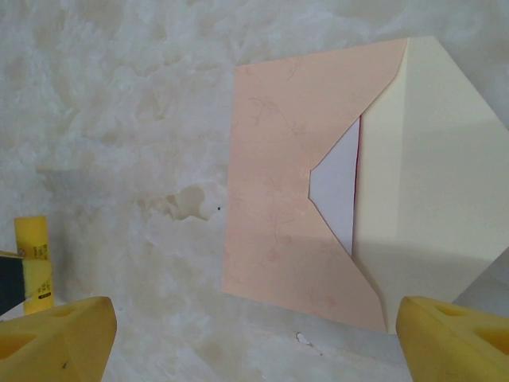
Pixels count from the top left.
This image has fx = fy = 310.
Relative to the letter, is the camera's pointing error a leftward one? Yes
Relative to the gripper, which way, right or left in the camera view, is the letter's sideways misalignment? Right
